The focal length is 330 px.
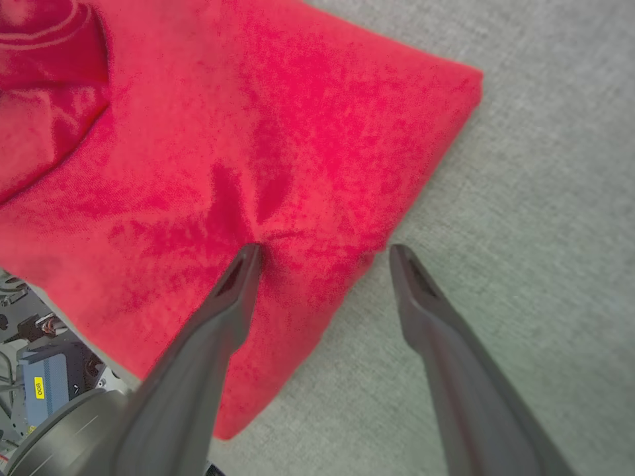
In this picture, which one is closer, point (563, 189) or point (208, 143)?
point (563, 189)

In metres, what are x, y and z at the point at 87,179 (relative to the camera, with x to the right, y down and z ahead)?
(-0.102, -0.026, 0.142)

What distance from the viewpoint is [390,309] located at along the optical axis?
0.121 metres

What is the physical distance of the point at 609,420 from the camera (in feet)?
0.344

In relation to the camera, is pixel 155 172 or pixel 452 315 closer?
pixel 452 315

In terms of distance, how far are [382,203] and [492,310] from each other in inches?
2.08

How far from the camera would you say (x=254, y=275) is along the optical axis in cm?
10.2

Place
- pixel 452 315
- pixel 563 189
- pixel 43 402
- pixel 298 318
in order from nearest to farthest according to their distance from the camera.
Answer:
pixel 452 315
pixel 563 189
pixel 298 318
pixel 43 402

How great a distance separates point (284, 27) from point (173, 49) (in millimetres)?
46

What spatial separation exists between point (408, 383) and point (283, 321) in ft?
0.175

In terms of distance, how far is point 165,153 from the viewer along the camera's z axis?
0.135m

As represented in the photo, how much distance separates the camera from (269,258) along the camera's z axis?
126 millimetres

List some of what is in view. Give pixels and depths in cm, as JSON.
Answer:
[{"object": "red cloth", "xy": [229, 132], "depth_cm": 12.6}]

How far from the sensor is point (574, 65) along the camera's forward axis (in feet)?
0.323

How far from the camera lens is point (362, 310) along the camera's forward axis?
0.124 m

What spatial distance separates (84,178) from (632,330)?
0.217 metres

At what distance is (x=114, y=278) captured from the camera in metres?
0.142

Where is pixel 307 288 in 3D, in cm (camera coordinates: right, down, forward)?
(-0.4, 1.9, 12.4)
